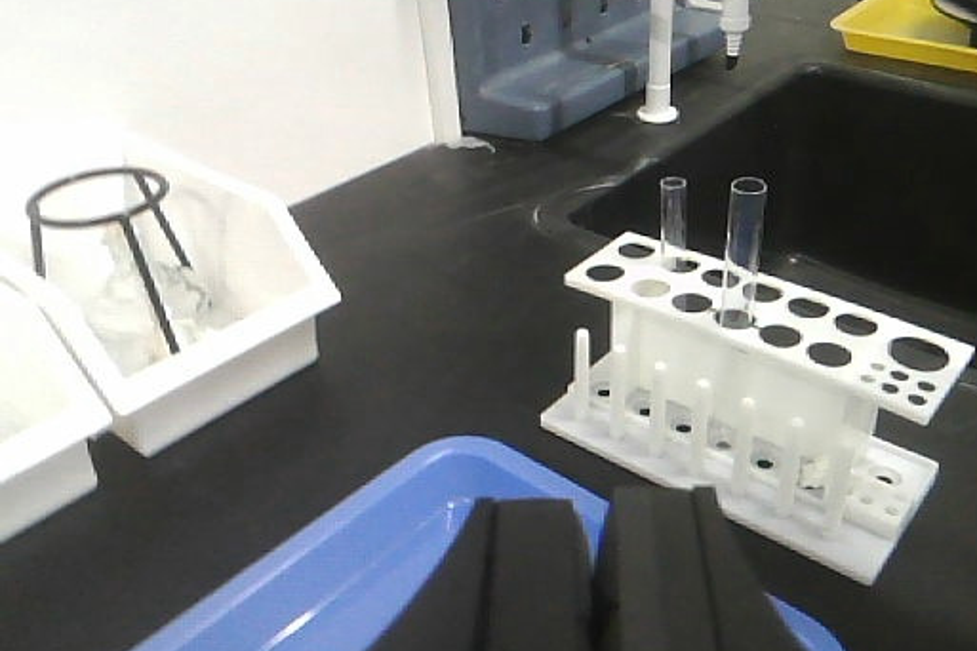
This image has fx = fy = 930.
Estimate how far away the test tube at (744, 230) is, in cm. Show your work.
Actual size ≈ 8.4 cm
Opposite edges: (734, 328), (750, 177)
Apparent size = √((750 − 734)² + (328 − 177)²) = 152 px
Depth = focal length × actual size / apparent size = 930 × 8.4 / 152 = 51.4 cm
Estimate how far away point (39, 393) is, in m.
0.52
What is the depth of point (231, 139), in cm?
78.5
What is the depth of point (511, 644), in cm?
9.1
